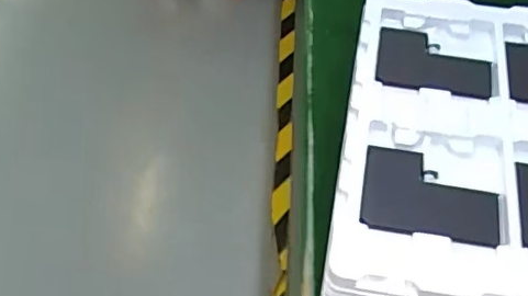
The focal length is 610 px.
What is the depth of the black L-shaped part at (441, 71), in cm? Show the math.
Endpoints: (376, 54), (491, 71)
Actual size ≈ 9.2 cm
Size in the image = √((491 - 376)² + (71 - 54)²) = 116 px
Depth = focal length × actual size / size in the image = 610 × 9.2 / 116 = 48.4 cm
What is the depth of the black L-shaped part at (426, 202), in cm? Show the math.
Endpoints: (362, 186), (499, 208)
Actual size ≈ 9.2 cm
Size in the image = √((499 - 362)² + (208 - 186)²) = 139 px
Depth = focal length × actual size / size in the image = 610 × 9.2 / 139 = 40.4 cm
